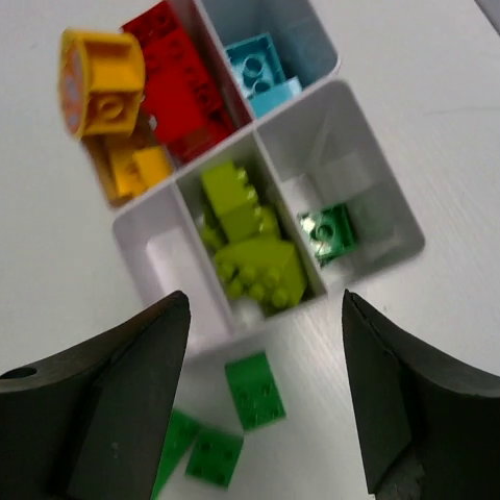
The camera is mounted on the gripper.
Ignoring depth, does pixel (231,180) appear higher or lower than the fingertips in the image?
higher

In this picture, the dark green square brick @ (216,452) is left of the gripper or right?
left

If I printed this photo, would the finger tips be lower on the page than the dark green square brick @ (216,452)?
no

